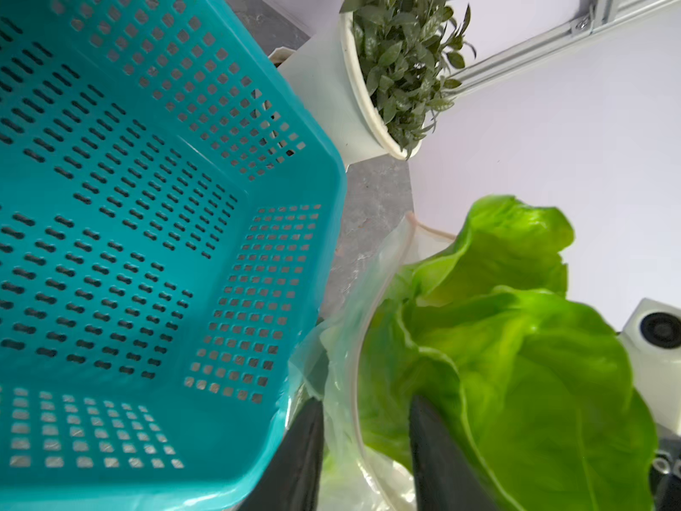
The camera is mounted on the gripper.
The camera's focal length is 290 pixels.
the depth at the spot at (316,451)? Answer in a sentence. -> The depth is 8.3 centimeters.
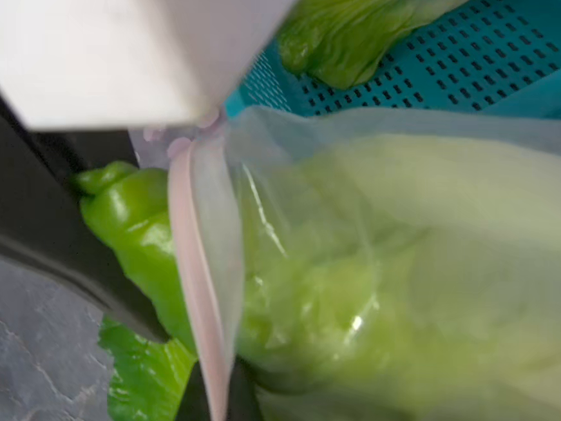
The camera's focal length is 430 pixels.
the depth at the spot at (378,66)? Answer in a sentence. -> The depth is 35.9 centimeters.
